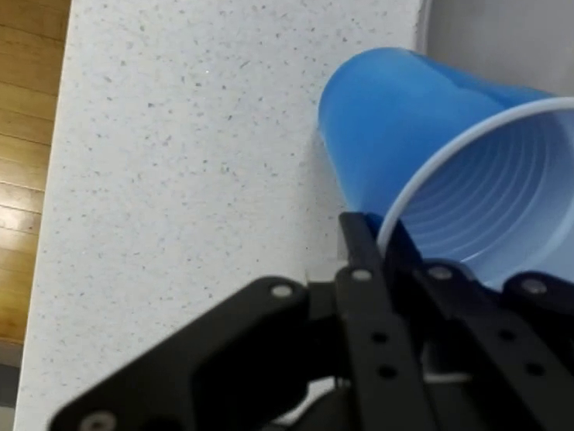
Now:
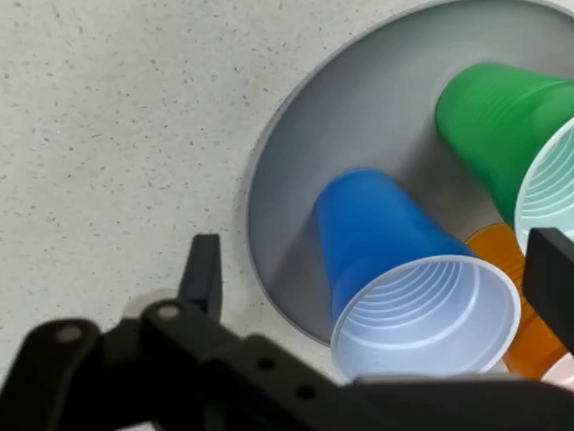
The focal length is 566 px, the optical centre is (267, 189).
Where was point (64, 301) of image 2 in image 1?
[262, 255]
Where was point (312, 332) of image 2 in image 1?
hidden
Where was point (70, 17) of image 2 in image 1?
out of view
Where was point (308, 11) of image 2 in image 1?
out of view
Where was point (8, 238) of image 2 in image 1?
[191, 201]
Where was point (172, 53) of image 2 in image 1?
out of view
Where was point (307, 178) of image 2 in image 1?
[490, 39]
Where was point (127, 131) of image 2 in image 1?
[274, 49]
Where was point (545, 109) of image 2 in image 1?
out of view
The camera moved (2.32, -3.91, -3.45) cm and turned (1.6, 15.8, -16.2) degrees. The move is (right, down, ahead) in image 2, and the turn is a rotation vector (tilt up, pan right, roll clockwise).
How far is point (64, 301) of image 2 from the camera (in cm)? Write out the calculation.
Match in image 1: (262, 255)
Lens distortion: small
With the camera's turn undone = (262, 255) rotated by (-1.6, -15.8, 16.2) degrees = (81, 247)
Shift in y = 247 - 301 = -54 px
Pixels from centre = 247 - 189 = 58 px
Depth = (focal length * move down - pixels from centre * move ahead) / shift = (566 * (-3.91) - 58 * (-3.45)) / (-54) = (-2213.06 - (-200.1)) / (-54) = -2012.96 / (-54) = 37.3 cm
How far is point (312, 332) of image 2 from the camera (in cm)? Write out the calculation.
Match in image 1: hidden, so can't triangulate
Estimated depth: about 40.8 cm
